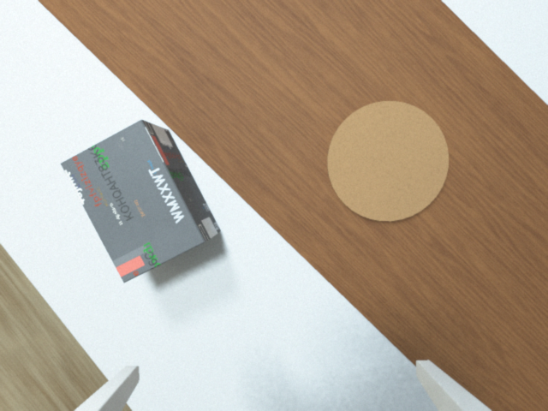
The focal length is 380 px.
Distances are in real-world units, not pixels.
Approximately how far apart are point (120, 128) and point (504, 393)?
0.39m

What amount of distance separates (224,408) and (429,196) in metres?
0.25

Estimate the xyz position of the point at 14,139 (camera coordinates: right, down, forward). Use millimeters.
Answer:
(-222, -57, 324)

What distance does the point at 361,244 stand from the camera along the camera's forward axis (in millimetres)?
313

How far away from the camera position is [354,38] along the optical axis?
0.30 metres

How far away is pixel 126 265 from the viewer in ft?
0.87

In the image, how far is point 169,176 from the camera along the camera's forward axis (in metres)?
0.26

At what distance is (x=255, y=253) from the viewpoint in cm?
32.0

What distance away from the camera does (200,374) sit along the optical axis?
330mm

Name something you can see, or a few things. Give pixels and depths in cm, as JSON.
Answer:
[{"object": "coaster", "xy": [388, 161], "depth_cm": 30.3}, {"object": "box", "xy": [140, 198], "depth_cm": 26.2}]

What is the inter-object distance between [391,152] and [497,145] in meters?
0.09

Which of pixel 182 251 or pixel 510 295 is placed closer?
pixel 182 251

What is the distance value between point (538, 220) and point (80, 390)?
621mm

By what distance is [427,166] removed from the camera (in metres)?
0.30

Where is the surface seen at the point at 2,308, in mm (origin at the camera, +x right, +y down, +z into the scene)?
(-388, 147, 537)

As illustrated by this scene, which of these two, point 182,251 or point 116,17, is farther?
point 116,17

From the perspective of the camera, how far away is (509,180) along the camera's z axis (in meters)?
0.30

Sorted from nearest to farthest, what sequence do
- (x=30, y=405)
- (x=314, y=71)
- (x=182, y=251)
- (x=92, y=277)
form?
(x=182, y=251)
(x=314, y=71)
(x=92, y=277)
(x=30, y=405)
